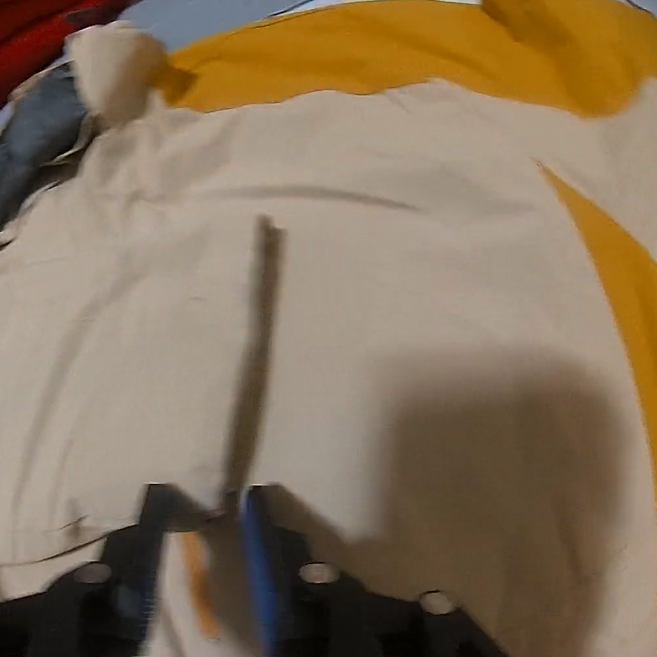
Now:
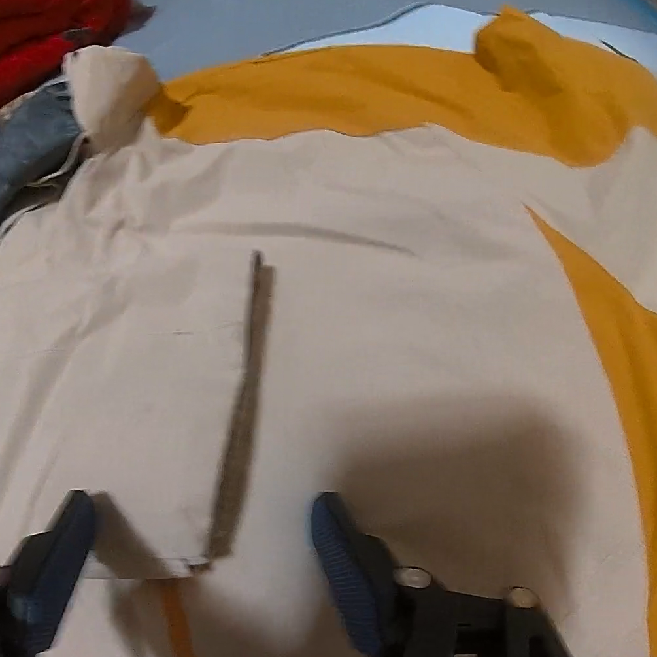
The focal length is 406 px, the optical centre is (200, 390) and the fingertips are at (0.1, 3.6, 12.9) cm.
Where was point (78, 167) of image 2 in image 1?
[91, 143]
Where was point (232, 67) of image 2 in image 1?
[237, 32]
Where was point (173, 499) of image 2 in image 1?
[188, 459]
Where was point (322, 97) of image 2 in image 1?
[327, 57]
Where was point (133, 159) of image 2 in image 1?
[144, 132]
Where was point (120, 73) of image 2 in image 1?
[123, 50]
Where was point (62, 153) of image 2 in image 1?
[73, 132]
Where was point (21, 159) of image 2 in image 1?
[36, 140]
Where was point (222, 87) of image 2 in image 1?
[228, 53]
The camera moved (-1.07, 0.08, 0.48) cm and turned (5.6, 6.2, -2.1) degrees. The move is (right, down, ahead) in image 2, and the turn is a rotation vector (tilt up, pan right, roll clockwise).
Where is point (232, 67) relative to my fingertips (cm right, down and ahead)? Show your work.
In image 1: (237, 32)
Lens distortion: too large to triangulate
Depth ~ 20.1 cm
Right of the camera ~ 2.1 cm
Down from the camera ~ -21.1 cm
Offset = (right, down, depth) - fingertips = (2.1, -21.1, 20.1) - (0.1, 3.6, 12.9) = (2.0, -24.7, 7.2) cm
Between the fingers? no
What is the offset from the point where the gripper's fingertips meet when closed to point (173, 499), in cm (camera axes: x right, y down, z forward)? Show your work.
In image 1: (188, 459)
Lens distortion: small
Corrected for the turn = (188, 459) rotated by (-5.6, -6.2, 2.1) degrees = (140, 500)
Parallax in x = 140 - 173 = -33 px
Pixels from centre = 140 - 200 = -60 px
Depth = (focal length * move right - pixels from centre * move ahead) / parallax = (406 * (-1.07) - (-60) * 0.48) / (-33) = (-434.42 - (-28.8)) / (-33) = -405.62 / (-33) = 12.3 cm
Right of the camera = (x - centre x) * depth / focal length = (173 - 200) * 12.3 / 406 = -0.8 cm
Down from the camera = (y - centre y) * depth / focal length = (499 - 390) * 12.3 / 406 = 3.3 cm
Offset = (right, down, depth) - fingertips = (-0.8, 3.3, 12.3) - (0.1, 3.6, 12.9) = (-0.9, -0.3, -0.6) cm
Between the fingers? yes
